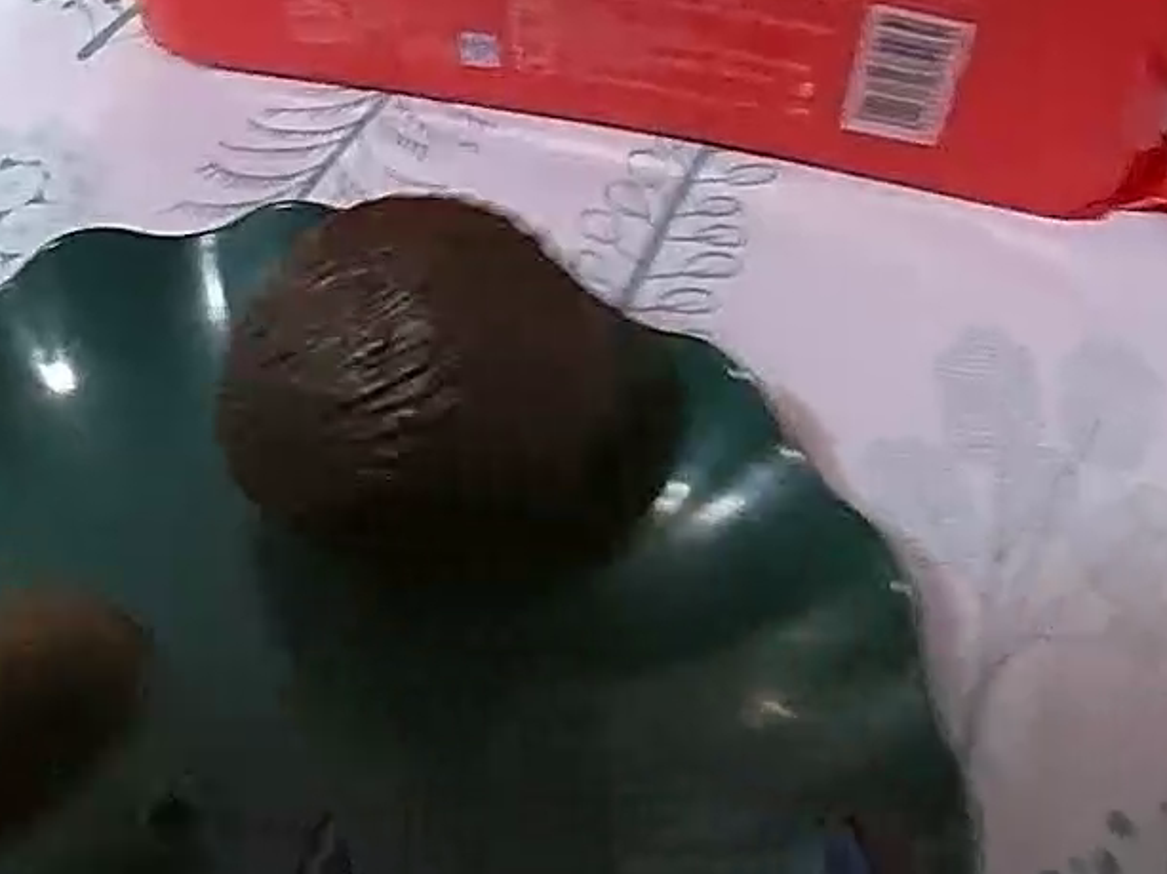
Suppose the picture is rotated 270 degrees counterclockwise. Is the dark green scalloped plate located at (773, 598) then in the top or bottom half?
bottom
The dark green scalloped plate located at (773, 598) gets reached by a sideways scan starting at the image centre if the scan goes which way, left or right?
right
